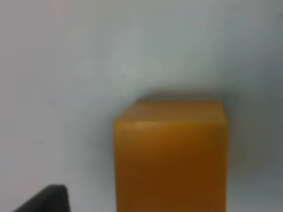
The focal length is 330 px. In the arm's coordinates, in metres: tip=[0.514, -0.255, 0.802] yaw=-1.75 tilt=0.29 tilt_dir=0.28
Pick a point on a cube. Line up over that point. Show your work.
Cube: pixel (171, 163)
Going straight down, the gripper lands at: (184, 196)
Gap right in the image ≈ -0.004 m
Gap up in the image ≈ 0.012 m
Image right, in the arm's axes = (cos(yaw), sin(yaw)) = (cos(-1.75), sin(-1.75)) = (-0.178, -0.984)
Image up, in the arm's axes = (-sin(yaw), cos(yaw)) = (0.984, -0.178)
Move = gap right · image right + gap up · image up = -0.004 · (-0.178, -0.984) + 0.012 · (0.984, -0.178) = (0.013, 0.002) m
Goal = tip + move = (0.514, -0.255) + (0.013, 0.002) = (0.527, -0.253) m
Distance to move = √(0.013² + 0.002²) = 0.013 m
Already lined up (within 0.02 m)? 0.013 < 0.02, so yes
